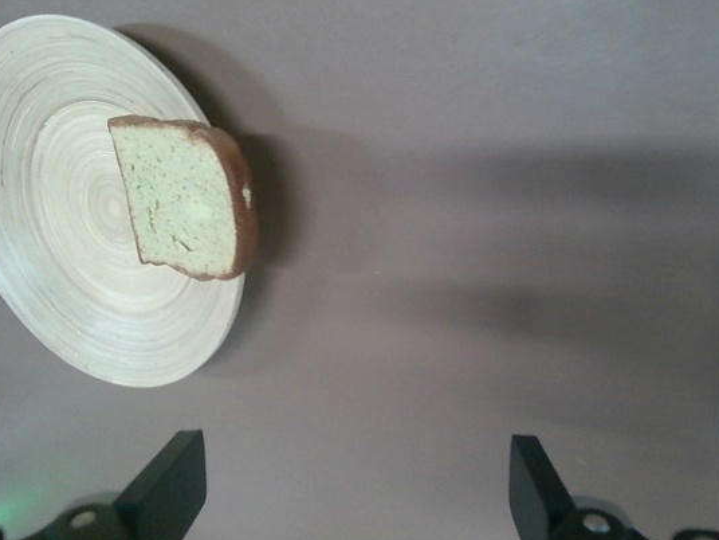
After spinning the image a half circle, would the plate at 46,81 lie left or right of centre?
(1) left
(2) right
2
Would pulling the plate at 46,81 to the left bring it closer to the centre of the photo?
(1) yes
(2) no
2
